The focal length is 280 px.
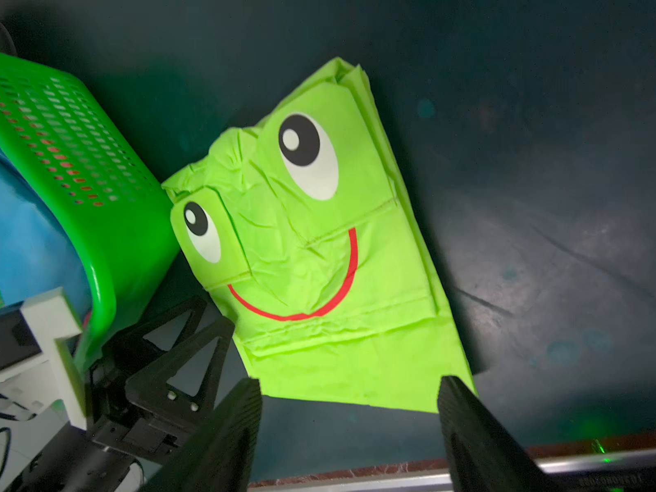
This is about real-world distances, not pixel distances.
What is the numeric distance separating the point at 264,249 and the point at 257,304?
0.053 meters

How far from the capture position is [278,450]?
1.118 feet

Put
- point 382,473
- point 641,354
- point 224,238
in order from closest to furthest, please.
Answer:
1. point 641,354
2. point 224,238
3. point 382,473

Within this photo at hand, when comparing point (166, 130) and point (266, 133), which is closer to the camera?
point (266, 133)

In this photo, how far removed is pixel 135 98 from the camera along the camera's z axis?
259mm

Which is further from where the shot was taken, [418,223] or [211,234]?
[211,234]

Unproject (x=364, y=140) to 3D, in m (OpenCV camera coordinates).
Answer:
(0.021, -0.055, 0.155)

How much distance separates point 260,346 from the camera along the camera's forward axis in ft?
0.852

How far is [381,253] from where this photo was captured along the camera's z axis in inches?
6.78

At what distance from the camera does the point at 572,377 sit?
16.3 centimetres

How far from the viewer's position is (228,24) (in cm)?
19.3

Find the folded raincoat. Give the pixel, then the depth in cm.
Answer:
(322,263), 19.5 cm

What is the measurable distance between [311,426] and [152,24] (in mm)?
372

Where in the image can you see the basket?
(67, 141)

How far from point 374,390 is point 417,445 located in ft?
0.225

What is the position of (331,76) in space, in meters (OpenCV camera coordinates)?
(0.002, -0.089, 0.154)

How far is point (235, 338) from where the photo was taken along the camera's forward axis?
276mm

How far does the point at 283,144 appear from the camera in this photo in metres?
0.177

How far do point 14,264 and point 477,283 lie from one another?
32.1 centimetres
